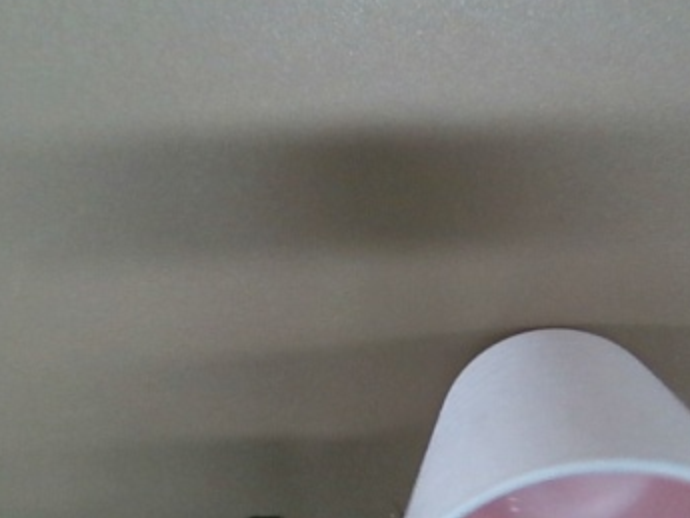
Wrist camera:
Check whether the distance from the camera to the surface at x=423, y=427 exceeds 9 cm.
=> yes
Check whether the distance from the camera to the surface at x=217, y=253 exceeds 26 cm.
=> no
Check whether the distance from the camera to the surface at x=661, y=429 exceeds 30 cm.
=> no
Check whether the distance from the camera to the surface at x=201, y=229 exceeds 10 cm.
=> yes
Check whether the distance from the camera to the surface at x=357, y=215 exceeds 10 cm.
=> yes
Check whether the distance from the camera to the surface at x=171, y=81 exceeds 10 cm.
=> yes
